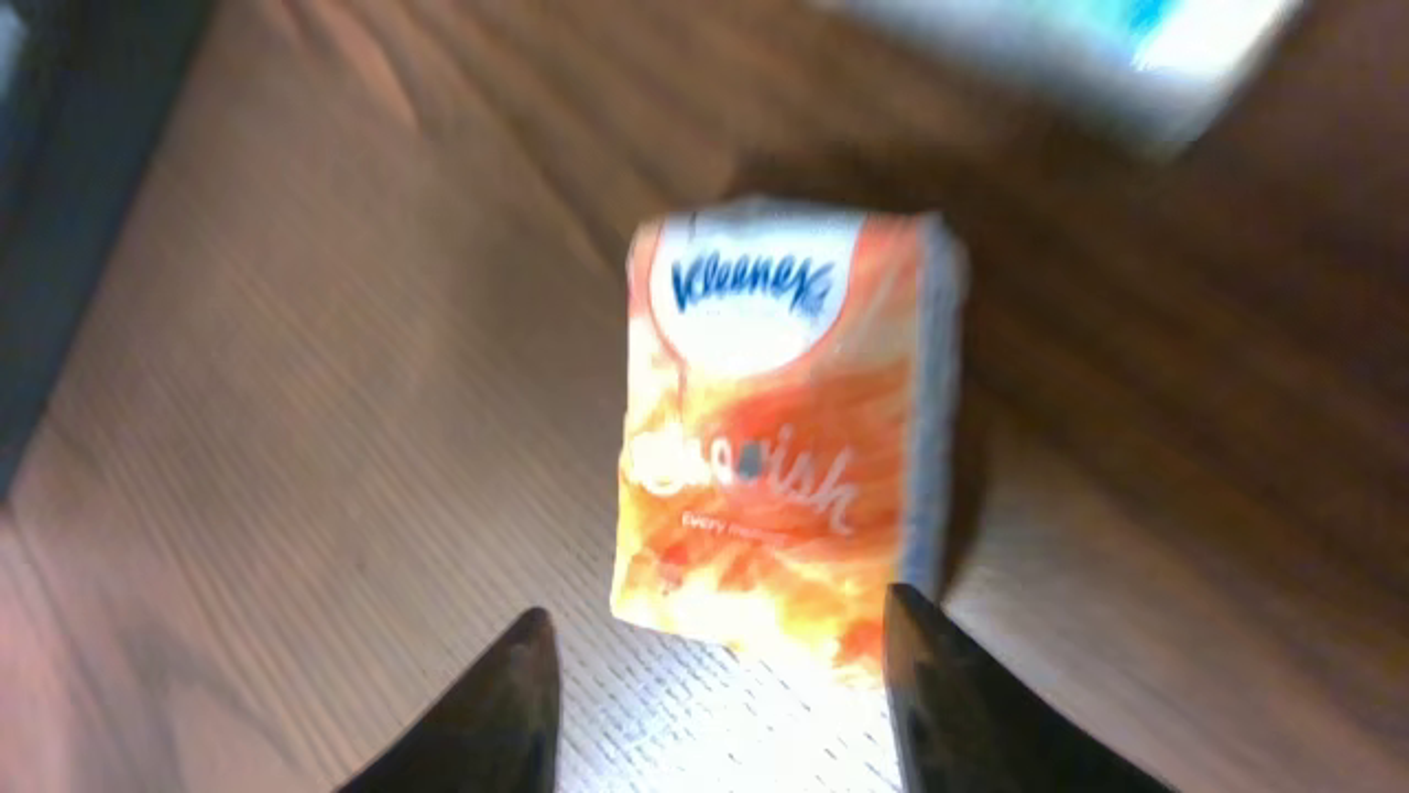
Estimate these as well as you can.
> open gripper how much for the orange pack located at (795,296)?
55 mm
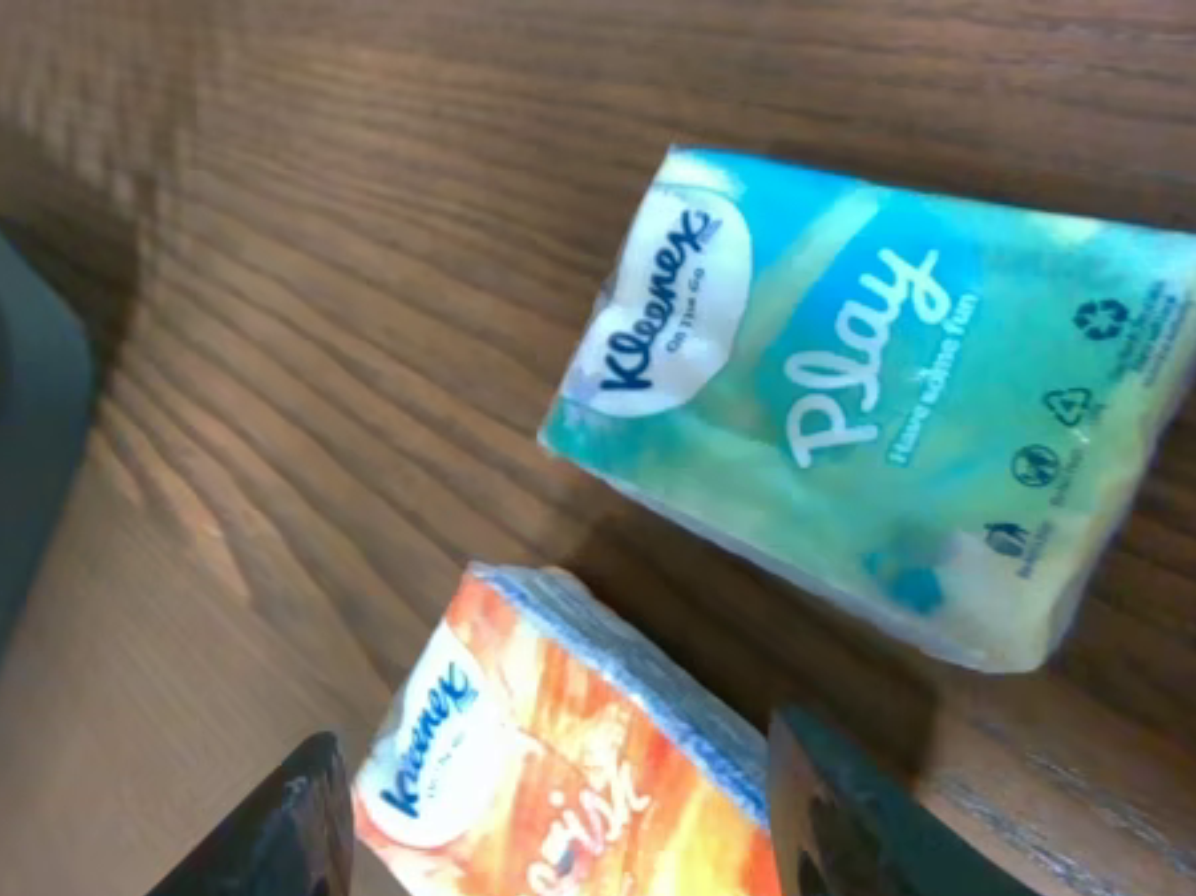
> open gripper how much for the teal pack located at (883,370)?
50 mm
